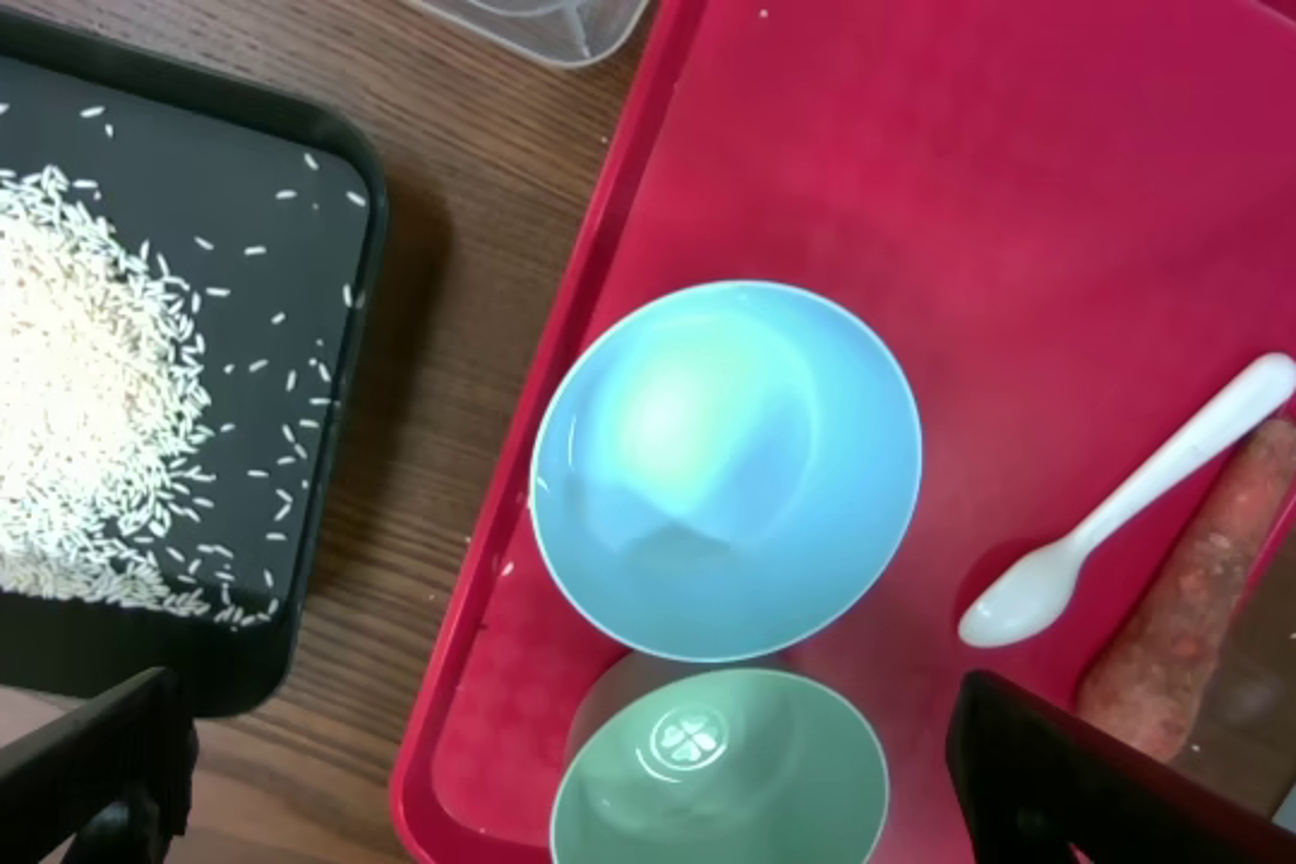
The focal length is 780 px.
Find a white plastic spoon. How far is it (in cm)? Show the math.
Pixel: (1129, 502)
Opposite edges: (975, 647), (1283, 355)
Size in pixels = √((1283 - 975)² + (647 - 355)²) = 424 px
True size ≈ 15.9 cm
Depth = focal length · true size / size in pixels = 780 · 15.9 / 424 = 29.2 cm
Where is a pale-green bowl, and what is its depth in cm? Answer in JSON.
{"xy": [721, 774], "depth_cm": 31.8}
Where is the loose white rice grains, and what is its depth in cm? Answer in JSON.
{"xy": [3, 361], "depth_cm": 23.4}
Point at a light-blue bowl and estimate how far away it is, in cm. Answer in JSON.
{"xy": [728, 469], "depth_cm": 27.9}
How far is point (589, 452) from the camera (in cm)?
26.9
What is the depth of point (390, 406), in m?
0.263
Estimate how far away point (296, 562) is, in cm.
27.0
